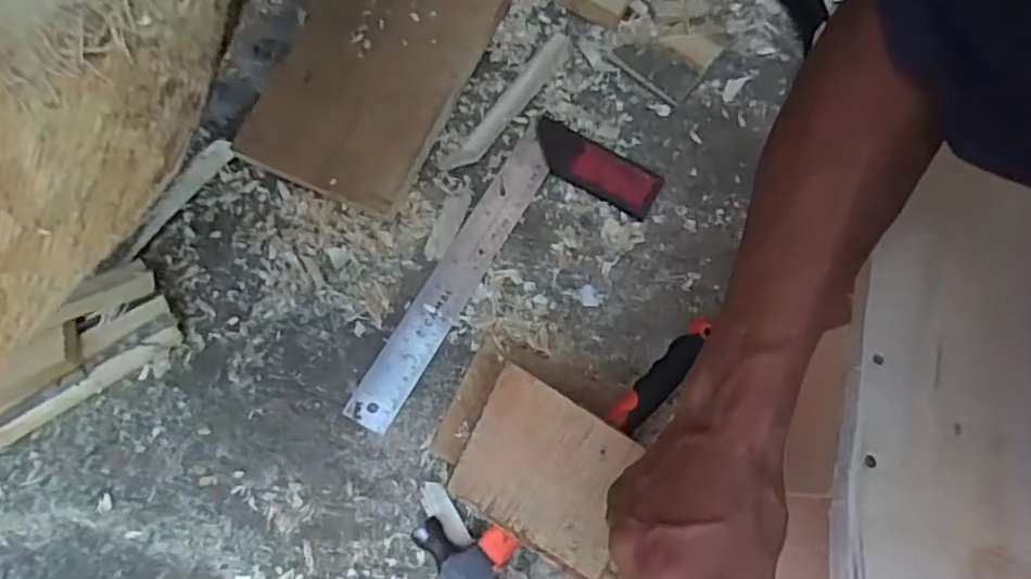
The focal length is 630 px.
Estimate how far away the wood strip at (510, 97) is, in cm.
56.4
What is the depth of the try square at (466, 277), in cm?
51.6
